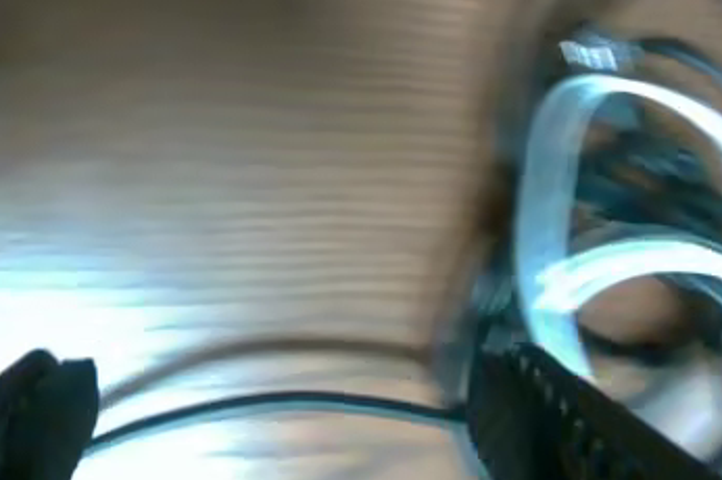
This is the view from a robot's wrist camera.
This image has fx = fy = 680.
the coil at <656, 234> offset left or right (m): right 0.116
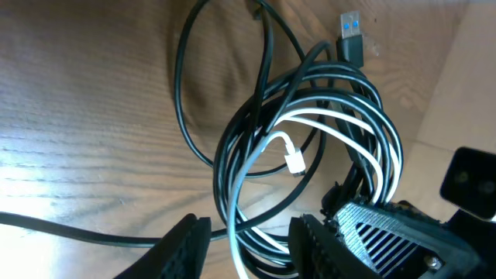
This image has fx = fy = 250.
the white plug at <294, 161> offset left or right (m): right 0.028
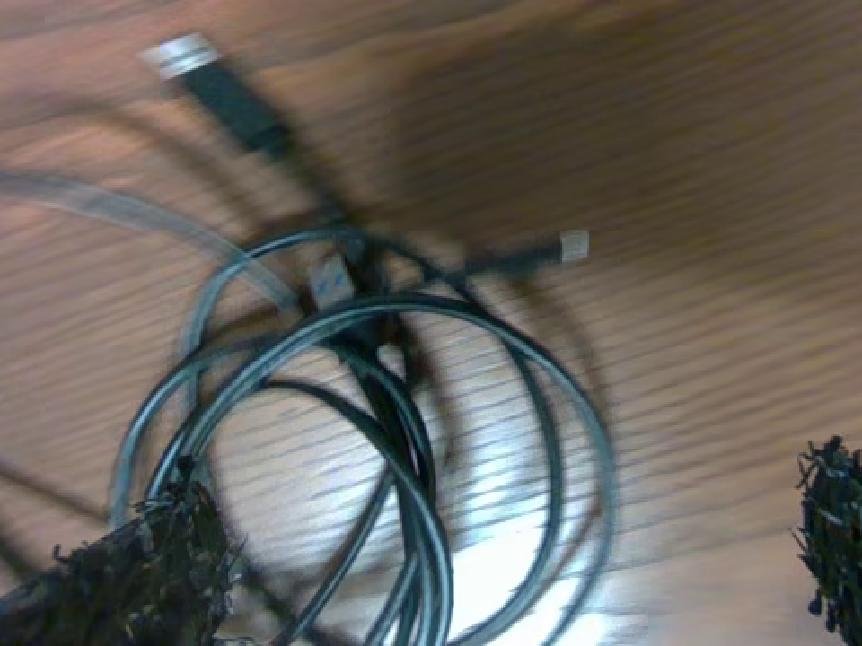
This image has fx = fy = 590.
the tiny light-tipped plug at <568, 248> offset left or right (m): right 0.020
